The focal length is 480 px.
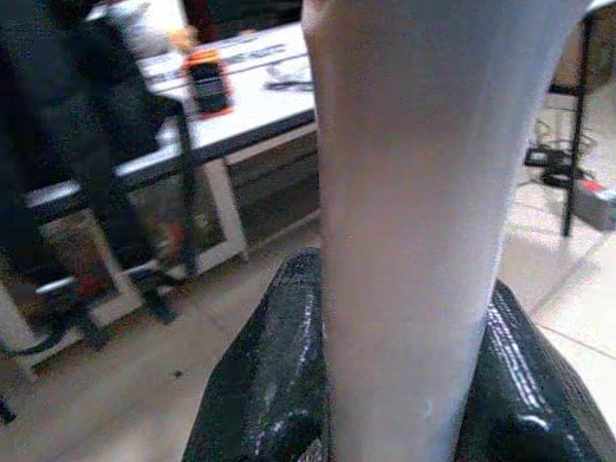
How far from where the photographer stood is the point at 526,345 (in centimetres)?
6.1

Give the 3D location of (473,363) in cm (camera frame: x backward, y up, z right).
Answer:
(-6.1, -1.7, 2.2)

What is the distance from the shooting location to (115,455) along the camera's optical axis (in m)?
0.959

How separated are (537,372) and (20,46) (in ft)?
1.557

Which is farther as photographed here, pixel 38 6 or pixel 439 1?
pixel 38 6

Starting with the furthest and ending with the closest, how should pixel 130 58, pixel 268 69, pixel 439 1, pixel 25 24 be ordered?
pixel 268 69 > pixel 130 58 > pixel 25 24 > pixel 439 1

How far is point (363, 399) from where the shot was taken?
6.2cm

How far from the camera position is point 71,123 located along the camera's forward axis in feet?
1.460

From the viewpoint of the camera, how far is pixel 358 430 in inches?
2.58

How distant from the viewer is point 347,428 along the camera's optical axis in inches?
2.60

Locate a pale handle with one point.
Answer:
[413, 216]

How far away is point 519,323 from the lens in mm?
64

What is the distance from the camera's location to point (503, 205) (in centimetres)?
5.5

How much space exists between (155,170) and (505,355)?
55.0cm

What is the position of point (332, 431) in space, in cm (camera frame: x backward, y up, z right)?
(-6.7, -2.8, 0.4)

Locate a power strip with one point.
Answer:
(597, 199)

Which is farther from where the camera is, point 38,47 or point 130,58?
point 130,58

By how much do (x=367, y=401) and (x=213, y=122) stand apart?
0.634 m

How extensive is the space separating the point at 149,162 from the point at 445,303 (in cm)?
54.8
